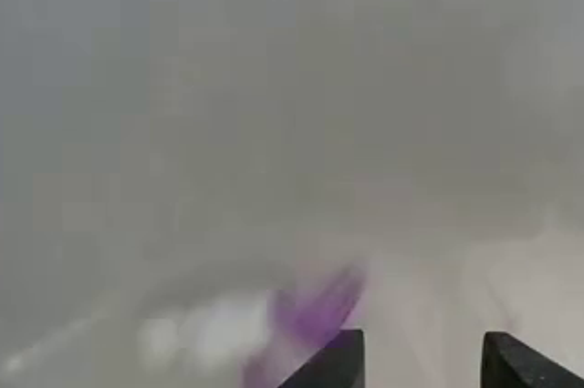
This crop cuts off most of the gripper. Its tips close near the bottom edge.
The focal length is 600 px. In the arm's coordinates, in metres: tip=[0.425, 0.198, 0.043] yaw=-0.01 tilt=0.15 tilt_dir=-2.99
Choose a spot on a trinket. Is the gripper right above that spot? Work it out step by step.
Trinket: at (289, 326)
Going straight down, the gripper lands at: (447, 286)
Gap right in the picture ~ -0.040 m
Gap up in the picture ~ -0.012 m
Picture right, in the arm's axes = (cos(yaw), sin(yaw)) = (cos(-0.01), sin(-0.01)) = (1.000, -0.010)
Picture up, in the arm's axes = (-sin(yaw), cos(yaw)) = (0.010, 1.000)
Move = gap right * picture right + gap up * picture up = -0.040 * (1.000, -0.010) + (-0.012) * (0.010, 1.000) = (-0.040, -0.012) m
New position = tip + move = (0.425, 0.198) + (-0.040, -0.012) = (0.385, 0.186) m
Length of the move = sqrt((-0.040)**2 + (-0.012)**2) = 0.042 m
Lined up (within 0.02 m)? 0.042 >= 0.02, so no
